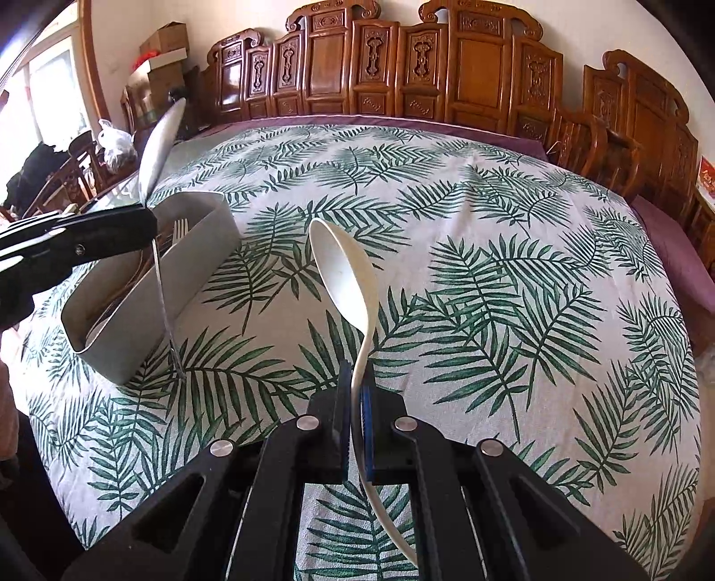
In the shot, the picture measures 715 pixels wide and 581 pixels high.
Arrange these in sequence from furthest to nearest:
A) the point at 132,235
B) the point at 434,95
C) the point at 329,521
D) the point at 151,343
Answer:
the point at 434,95 → the point at 151,343 → the point at 329,521 → the point at 132,235

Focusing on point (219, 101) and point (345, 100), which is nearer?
point (345, 100)

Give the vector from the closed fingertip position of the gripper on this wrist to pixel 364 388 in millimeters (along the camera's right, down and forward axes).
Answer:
(2, -5, -31)

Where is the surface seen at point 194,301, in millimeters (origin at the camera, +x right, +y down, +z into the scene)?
(-147, 0, 222)

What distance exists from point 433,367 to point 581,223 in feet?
1.016

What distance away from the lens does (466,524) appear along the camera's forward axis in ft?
0.134

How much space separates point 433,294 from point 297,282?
0.111 metres

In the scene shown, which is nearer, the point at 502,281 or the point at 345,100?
the point at 502,281

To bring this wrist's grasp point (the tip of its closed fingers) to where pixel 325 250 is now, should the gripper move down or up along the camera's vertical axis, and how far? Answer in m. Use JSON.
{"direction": "up", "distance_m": 0.064}

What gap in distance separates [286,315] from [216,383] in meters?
0.074

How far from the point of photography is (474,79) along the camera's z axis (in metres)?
0.752

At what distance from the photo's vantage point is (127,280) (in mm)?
238

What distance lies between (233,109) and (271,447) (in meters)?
1.888

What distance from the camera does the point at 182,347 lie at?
190 mm

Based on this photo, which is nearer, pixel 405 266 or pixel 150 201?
pixel 405 266

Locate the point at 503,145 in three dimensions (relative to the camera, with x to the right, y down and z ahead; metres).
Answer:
(0.507, -0.537, 0.735)

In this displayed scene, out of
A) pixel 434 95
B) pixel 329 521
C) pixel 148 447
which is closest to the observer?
pixel 329 521

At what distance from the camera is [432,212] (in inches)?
11.01

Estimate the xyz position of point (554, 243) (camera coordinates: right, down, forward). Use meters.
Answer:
(0.219, -0.065, 0.242)

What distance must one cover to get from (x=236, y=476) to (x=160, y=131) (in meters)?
0.123

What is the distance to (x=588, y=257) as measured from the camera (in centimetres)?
22.6

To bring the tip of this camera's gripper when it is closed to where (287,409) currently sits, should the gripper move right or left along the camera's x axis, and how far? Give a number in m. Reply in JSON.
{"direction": "left", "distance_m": 0.043}

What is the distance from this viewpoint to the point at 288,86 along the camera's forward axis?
1086 mm

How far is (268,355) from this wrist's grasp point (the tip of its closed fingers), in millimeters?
82

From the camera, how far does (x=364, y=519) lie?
0.113m

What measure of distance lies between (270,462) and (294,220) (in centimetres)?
26.1

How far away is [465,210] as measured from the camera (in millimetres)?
279
